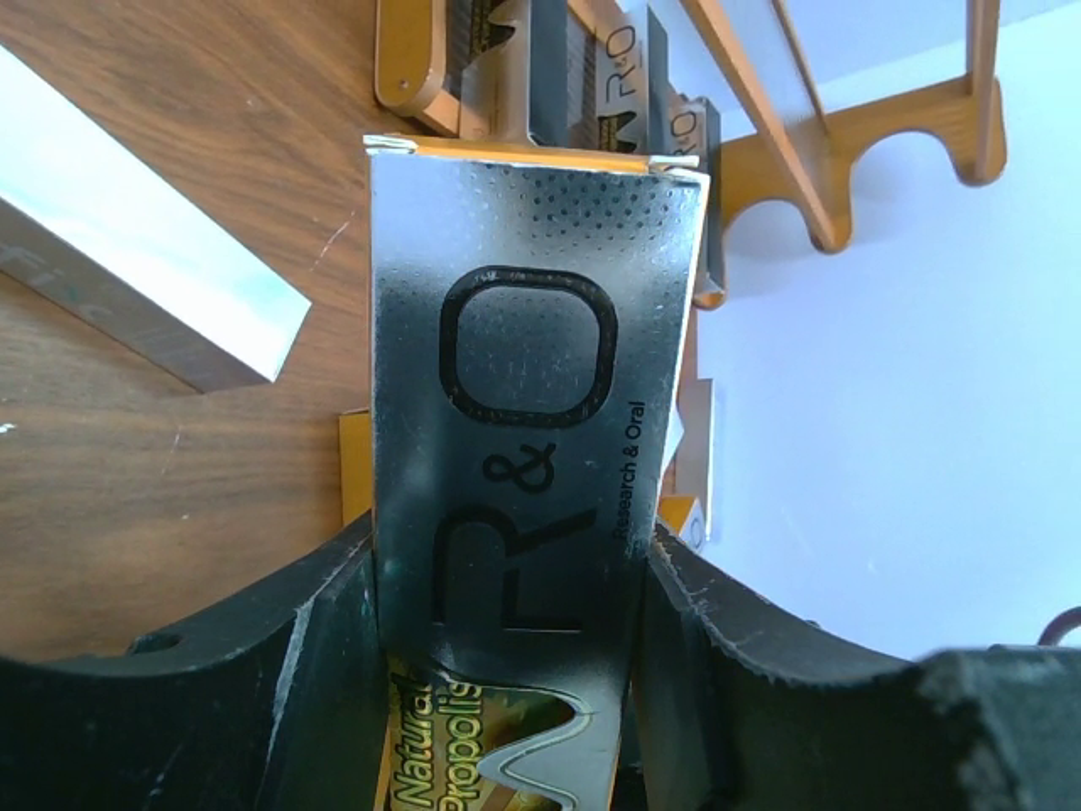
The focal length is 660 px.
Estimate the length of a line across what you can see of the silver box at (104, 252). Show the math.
Real span ≈ 5.5 cm
Endpoints: (61, 306), (164, 181)
Span in the image = √((164 − 61)² + (306 − 181)²) = 162 px
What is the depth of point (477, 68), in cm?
37.0
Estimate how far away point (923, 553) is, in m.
0.667
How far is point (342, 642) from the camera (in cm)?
7.5
